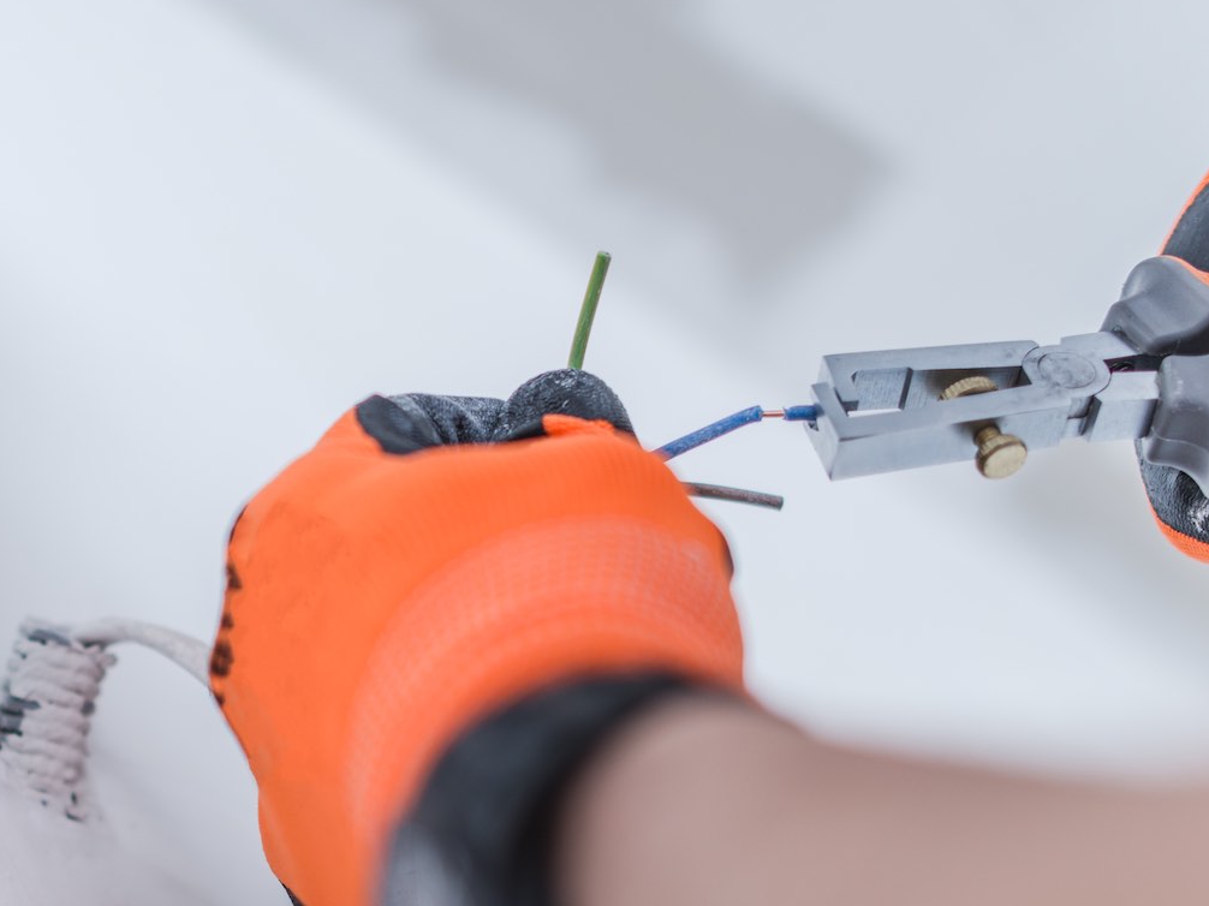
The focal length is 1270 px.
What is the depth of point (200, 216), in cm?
30.1
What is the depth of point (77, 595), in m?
0.25
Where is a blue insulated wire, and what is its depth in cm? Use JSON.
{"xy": [737, 424], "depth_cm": 23.9}
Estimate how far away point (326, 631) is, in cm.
16.4
